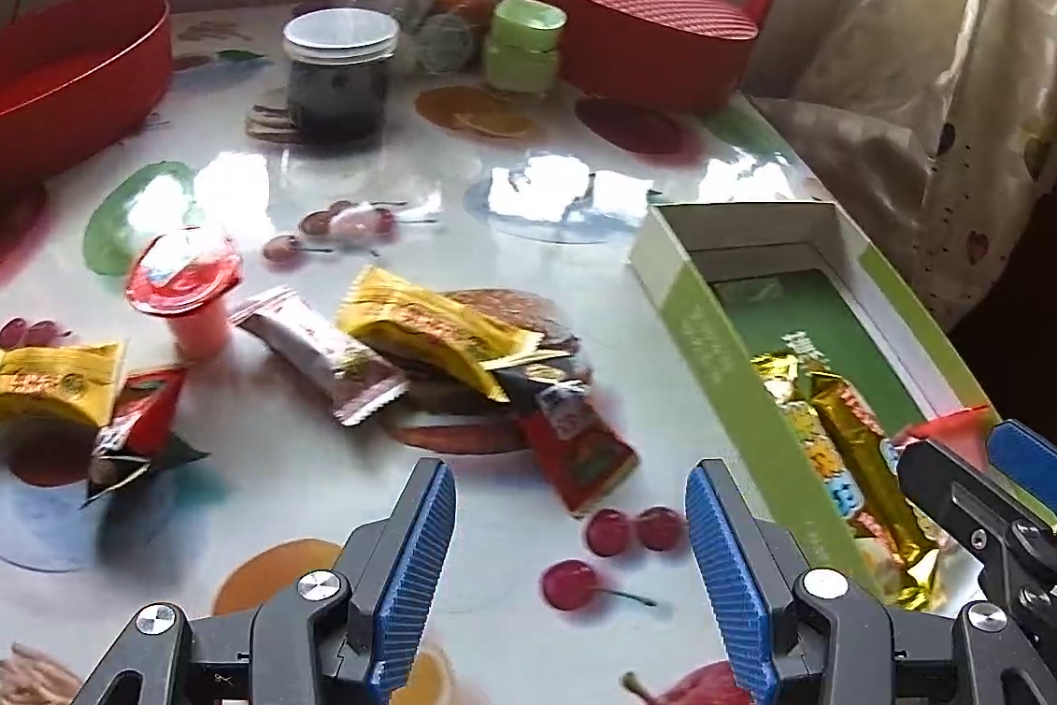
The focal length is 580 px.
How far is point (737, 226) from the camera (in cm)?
31.3
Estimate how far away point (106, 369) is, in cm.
17.3
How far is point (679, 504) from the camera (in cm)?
21.8
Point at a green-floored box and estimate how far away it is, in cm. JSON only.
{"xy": [733, 277], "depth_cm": 31.1}
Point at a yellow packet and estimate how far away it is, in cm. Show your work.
Position in the image: (384, 310)
Opposite edges: (423, 361), (451, 299)
Apparent size = sqrt((451 - 423)**2 + (361 - 299)**2) = 68 px
Actual size ~ 2.7 cm
Depth = focal length * actual size / apparent size = 580 * 2.7 / 68 = 23.0 cm
